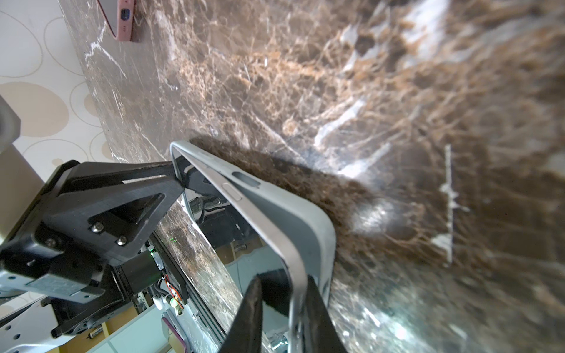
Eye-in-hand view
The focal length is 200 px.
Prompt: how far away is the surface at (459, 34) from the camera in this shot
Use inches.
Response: Approximately 2in.

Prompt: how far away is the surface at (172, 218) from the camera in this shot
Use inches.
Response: Approximately 11in.

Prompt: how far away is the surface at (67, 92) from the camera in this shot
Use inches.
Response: Approximately 17in.

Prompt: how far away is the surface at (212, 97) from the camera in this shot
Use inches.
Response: Approximately 5in.

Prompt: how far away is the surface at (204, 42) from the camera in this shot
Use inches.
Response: Approximately 4in.

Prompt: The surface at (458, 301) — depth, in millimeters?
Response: Approximately 63mm.

